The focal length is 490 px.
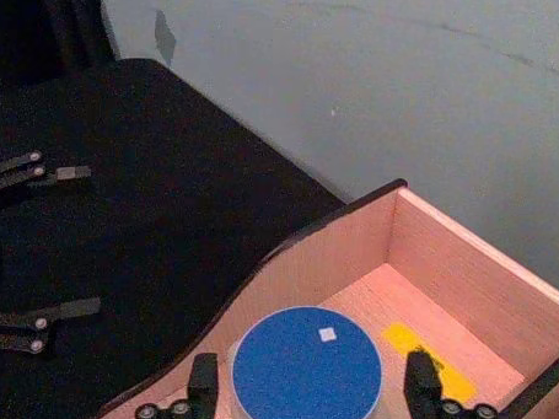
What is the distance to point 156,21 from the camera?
2.127 ft

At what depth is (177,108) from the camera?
23.47 inches

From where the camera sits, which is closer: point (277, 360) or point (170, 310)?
point (277, 360)

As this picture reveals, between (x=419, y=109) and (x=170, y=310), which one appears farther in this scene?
(x=170, y=310)

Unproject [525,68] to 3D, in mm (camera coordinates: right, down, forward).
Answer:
(134, -77, 260)

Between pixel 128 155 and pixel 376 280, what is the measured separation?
352 millimetres

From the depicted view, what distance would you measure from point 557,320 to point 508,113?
13.6 cm

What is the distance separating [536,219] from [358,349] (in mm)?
189

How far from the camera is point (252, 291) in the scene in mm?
219

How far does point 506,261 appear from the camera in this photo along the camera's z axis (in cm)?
20.6

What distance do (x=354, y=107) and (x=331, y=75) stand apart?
0.110 feet

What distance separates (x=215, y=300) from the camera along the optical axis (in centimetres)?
37.3

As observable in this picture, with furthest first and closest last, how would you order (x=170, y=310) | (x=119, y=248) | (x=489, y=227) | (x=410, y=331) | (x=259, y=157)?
(x=259, y=157)
(x=119, y=248)
(x=170, y=310)
(x=489, y=227)
(x=410, y=331)

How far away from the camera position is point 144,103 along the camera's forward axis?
24.04 inches

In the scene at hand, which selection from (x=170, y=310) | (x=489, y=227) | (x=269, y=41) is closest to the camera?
(x=489, y=227)

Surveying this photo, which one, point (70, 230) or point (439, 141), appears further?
point (70, 230)

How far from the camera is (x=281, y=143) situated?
518 millimetres

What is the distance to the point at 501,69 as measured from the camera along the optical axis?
271 millimetres

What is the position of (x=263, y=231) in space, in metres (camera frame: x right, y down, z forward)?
(-0.014, 0.020, 0.428)

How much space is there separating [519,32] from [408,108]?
0.10 meters

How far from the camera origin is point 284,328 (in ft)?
0.58

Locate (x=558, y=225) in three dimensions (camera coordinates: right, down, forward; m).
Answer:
(0.167, 0.010, 0.285)

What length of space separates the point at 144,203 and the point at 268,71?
0.17m
